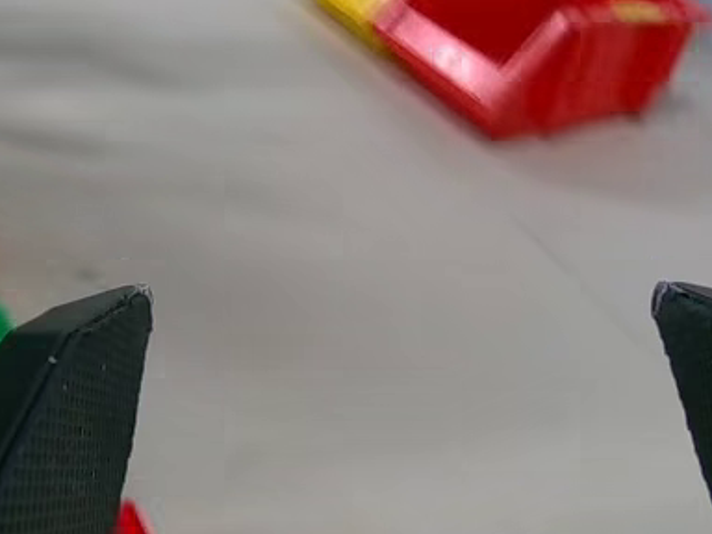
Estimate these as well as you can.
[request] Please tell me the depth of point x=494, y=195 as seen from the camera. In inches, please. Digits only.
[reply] 14.6
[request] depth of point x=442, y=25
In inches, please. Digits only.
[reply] 18.6
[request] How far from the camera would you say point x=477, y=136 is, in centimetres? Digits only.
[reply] 41.9
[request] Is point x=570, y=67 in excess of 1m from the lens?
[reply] no
